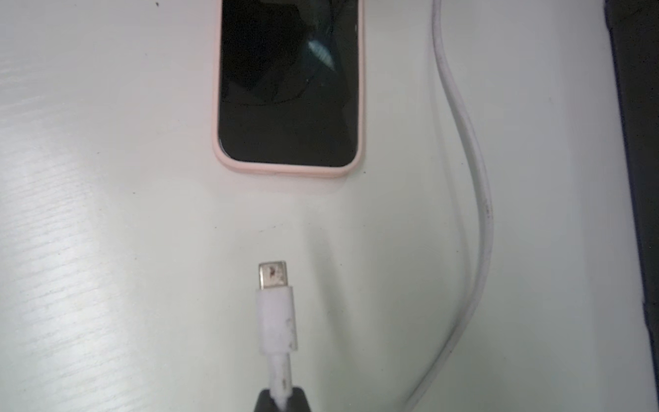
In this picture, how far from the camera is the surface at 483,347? Estimated at 207 millimeters.
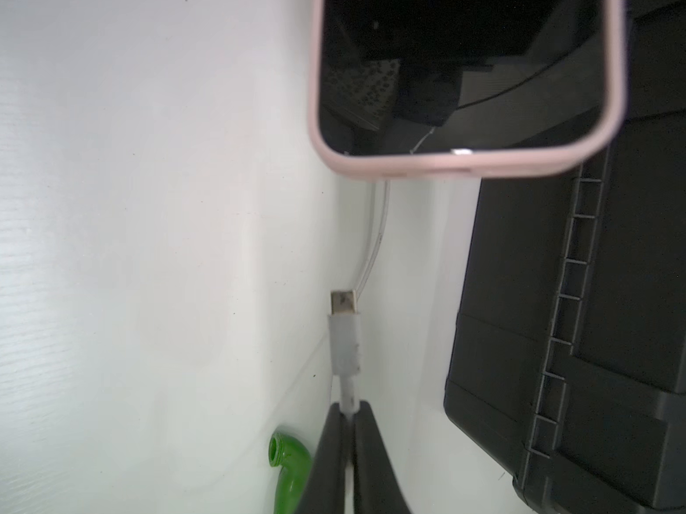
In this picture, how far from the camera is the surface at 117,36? Estimated at 158 millimeters.
